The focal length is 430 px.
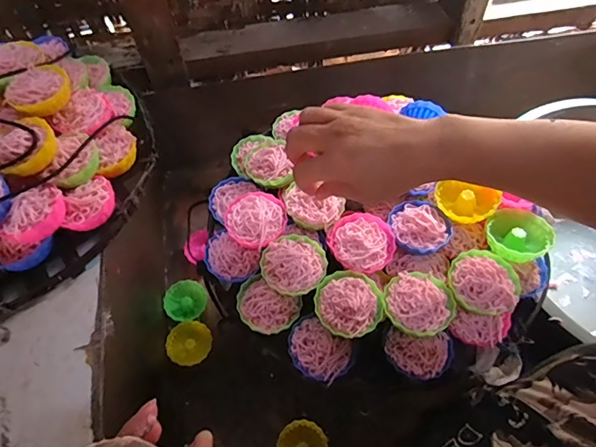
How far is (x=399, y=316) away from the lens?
372 millimetres

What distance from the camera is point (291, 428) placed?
540 millimetres

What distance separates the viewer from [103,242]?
1.404ft

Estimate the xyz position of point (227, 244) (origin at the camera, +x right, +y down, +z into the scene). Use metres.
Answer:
(-0.072, 0.021, 0.435)

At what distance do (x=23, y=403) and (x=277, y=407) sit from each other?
0.31m

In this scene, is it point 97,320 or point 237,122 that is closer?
point 97,320

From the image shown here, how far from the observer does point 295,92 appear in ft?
2.37

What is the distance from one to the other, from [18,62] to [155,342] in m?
0.36

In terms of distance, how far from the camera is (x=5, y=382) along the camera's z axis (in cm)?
36.6

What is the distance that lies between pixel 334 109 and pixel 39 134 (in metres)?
0.28

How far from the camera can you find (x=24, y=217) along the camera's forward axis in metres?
0.38

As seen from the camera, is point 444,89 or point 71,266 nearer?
point 71,266

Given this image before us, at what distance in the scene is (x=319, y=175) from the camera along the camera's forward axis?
351 mm

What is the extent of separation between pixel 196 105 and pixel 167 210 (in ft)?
0.60

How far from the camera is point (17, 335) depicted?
385mm

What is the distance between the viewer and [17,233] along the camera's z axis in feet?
1.22

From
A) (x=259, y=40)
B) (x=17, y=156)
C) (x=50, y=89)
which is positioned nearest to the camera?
(x=17, y=156)

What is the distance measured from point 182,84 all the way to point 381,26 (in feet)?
1.21

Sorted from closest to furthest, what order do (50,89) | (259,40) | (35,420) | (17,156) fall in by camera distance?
1. (35,420)
2. (17,156)
3. (50,89)
4. (259,40)

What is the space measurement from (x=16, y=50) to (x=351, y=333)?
48.4 cm

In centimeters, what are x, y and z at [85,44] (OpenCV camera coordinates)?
(-36.6, -30.9, 73.9)

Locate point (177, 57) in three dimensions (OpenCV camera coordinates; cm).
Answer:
(-18.2, -25.1, 65.0)

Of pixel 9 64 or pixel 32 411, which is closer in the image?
pixel 32 411
